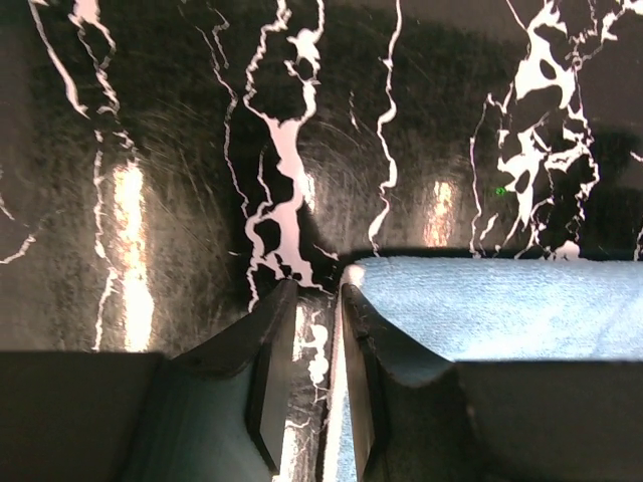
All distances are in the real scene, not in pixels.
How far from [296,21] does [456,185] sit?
0.083 metres

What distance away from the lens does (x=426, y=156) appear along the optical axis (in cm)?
14.8

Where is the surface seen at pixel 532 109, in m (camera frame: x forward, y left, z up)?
(0.152, -0.082, 0.053)

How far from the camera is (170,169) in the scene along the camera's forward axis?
130 millimetres

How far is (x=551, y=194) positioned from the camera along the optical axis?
16.6cm

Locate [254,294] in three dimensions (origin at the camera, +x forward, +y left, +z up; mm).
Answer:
(150, 26, -19)

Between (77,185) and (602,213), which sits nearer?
(77,185)

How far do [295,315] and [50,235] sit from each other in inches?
3.52

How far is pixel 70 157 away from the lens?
0.122 metres

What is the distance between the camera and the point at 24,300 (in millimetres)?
132

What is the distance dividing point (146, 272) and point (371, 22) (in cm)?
11.5

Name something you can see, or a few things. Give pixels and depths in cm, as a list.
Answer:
- tabletop (171, 151): 12.8 cm

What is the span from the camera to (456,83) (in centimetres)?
14.2

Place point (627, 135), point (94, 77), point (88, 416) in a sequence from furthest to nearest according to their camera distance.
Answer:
1. point (627, 135)
2. point (94, 77)
3. point (88, 416)

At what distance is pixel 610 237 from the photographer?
181 mm

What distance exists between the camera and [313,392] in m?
0.170

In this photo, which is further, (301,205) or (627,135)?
(627,135)

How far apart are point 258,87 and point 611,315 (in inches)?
7.42
